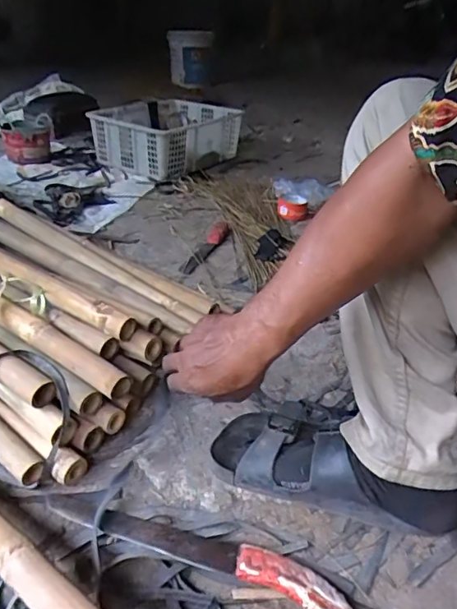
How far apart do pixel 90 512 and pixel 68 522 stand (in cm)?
2.4

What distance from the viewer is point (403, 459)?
531 mm

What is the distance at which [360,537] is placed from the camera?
588 millimetres

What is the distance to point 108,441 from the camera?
26.11 inches

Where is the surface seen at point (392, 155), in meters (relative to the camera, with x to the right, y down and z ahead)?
(0.131, -0.119, 0.411)

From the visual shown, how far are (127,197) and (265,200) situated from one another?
0.399 m

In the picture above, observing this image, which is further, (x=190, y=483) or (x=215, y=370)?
(x=190, y=483)

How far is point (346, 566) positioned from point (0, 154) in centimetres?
142.4

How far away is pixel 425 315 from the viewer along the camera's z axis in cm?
51.7

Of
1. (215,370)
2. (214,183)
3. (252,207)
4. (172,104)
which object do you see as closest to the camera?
(215,370)

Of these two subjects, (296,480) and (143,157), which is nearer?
(296,480)

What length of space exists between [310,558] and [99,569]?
0.229 m

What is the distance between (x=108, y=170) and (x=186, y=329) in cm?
95.2

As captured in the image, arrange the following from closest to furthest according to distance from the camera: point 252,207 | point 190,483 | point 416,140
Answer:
point 416,140
point 190,483
point 252,207

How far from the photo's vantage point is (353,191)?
0.437 meters

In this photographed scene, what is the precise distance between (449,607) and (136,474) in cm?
36.7

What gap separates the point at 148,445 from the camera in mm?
667

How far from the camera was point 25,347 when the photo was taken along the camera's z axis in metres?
0.669

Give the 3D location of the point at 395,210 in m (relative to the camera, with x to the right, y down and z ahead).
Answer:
(0.136, -0.076, 0.418)

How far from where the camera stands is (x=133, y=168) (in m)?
1.584

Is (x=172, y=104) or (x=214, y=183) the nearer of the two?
(x=214, y=183)

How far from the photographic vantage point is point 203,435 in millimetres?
694

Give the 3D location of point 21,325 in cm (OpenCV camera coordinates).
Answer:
(-27.3, 2.7, 67.6)
